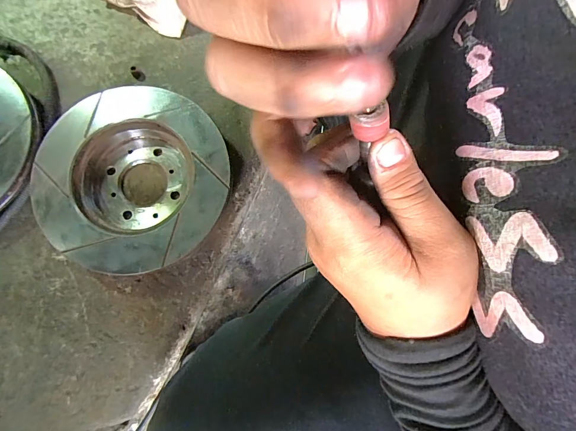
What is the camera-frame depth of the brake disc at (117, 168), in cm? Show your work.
Edges: (30, 180), (230, 180)
Actual span across the line of sight ≈ 27.5 cm
Span in the image = 230 - 30 = 200 px
Focal length ≈ 340 px
Depth = focal length × actual span / span in the image = 340 × 27.5 / 200 = 46.8 cm
